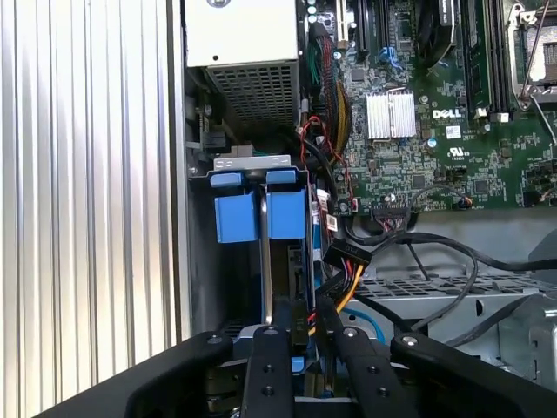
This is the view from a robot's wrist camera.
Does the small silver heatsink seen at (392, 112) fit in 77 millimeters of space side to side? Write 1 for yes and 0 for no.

1

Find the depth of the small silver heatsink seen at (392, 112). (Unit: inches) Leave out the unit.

12.7

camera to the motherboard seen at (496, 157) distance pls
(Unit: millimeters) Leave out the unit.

323

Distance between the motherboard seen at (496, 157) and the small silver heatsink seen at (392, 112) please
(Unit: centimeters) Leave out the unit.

10.8

